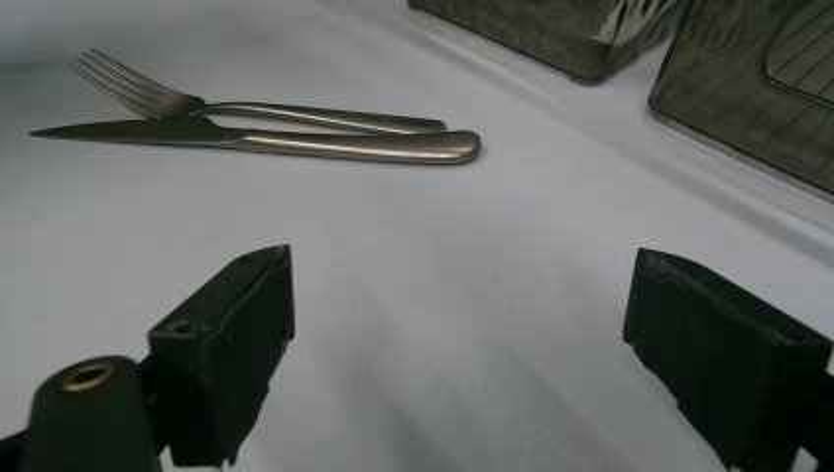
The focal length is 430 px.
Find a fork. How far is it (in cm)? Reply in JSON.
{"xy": [154, 101], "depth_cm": 23.0}
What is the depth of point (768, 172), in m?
0.17
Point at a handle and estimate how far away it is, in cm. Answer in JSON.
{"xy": [429, 148], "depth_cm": 18.3}
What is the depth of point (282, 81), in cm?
23.8
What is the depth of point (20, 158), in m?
0.21
